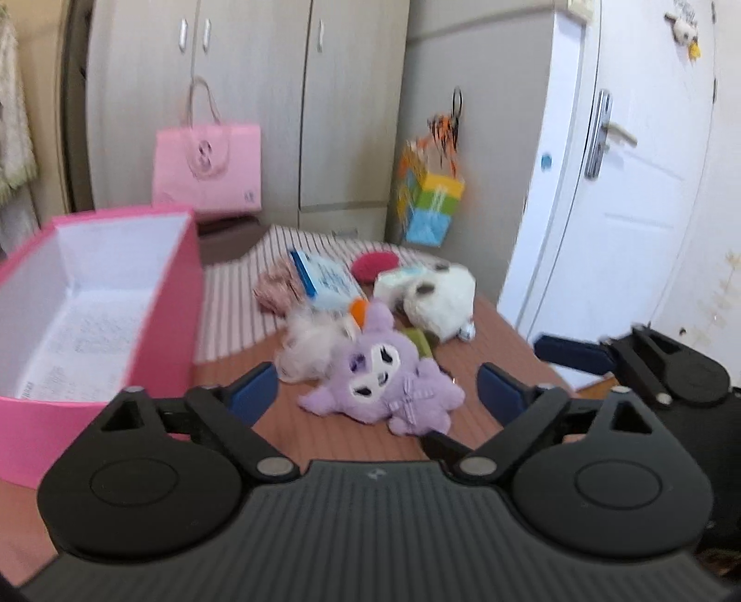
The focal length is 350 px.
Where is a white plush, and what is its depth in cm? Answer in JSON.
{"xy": [438, 304], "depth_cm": 34.6}
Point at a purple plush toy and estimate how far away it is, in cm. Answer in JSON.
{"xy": [379, 379], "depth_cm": 25.6}
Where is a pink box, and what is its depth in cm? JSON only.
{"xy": [101, 297], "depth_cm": 33.7}
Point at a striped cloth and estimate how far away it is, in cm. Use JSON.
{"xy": [232, 320], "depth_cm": 35.5}
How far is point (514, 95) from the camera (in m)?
0.65
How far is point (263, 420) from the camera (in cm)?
25.1
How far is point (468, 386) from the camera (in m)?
0.31
